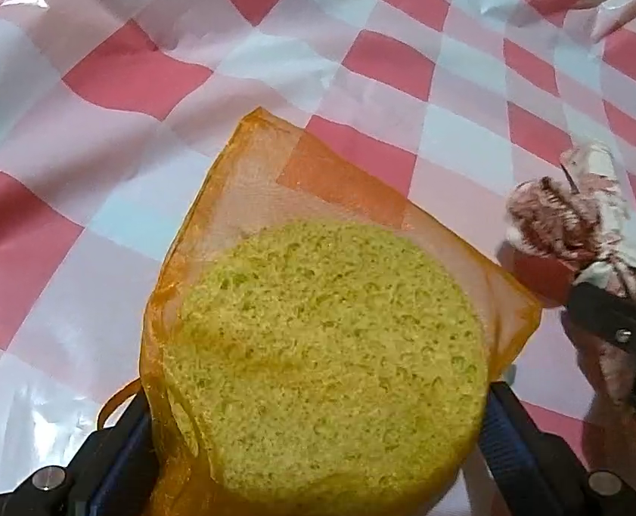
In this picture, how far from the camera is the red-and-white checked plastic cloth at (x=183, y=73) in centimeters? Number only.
21

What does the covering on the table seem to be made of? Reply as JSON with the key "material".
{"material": "plastic"}

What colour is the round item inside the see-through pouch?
The round item looks yellow-green.

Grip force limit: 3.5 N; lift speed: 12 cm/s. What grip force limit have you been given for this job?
The grip force limit is 3.5 N.

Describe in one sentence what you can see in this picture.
A sheer pouch holding a round, flat, sponge-like item is between two dark gripper fingers above a checked tablecloth, with a crumpled patterned cloth item at the right edge.

